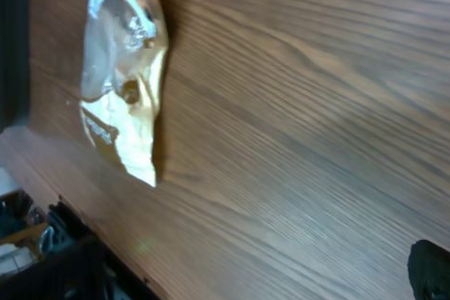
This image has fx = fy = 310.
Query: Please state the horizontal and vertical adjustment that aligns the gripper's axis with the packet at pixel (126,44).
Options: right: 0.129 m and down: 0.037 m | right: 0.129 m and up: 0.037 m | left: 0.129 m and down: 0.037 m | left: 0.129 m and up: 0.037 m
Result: left: 0.129 m and up: 0.037 m
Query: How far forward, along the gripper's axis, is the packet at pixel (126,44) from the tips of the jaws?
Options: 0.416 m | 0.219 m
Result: 0.219 m
